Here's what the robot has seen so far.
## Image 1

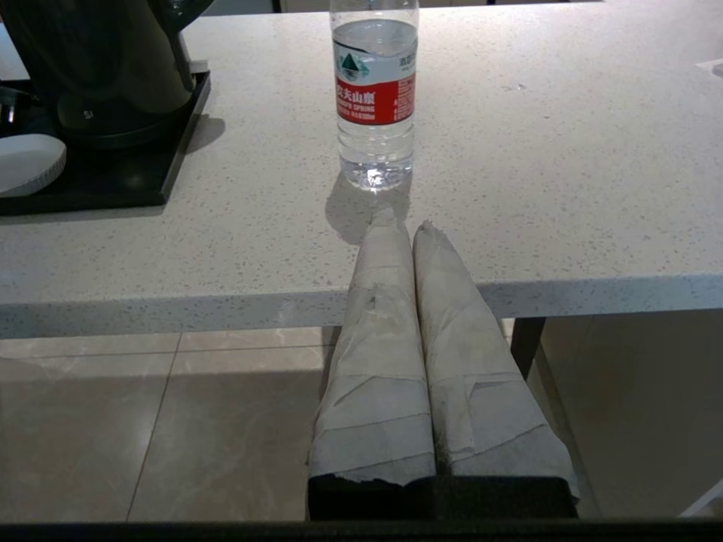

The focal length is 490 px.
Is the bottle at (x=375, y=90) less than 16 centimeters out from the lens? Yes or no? No
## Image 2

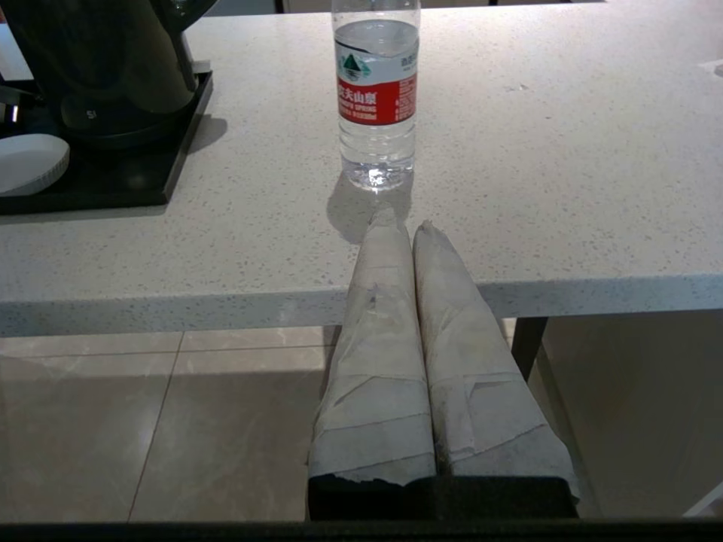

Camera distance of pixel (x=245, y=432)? 120.5 centimeters
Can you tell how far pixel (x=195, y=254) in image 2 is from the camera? 33.5 centimeters
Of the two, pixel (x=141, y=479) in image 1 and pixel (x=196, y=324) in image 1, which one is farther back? Pixel (x=141, y=479) in image 1
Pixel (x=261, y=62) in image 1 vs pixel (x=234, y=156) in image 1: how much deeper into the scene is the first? 14.1 centimeters
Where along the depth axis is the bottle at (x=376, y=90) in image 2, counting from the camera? 33.6 centimeters
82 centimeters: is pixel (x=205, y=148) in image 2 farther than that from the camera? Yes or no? No
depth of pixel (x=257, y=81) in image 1 52.4 centimeters
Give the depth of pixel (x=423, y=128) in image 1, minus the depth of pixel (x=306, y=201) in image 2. 7.2 centimeters
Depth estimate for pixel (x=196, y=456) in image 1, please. 116.6 centimeters
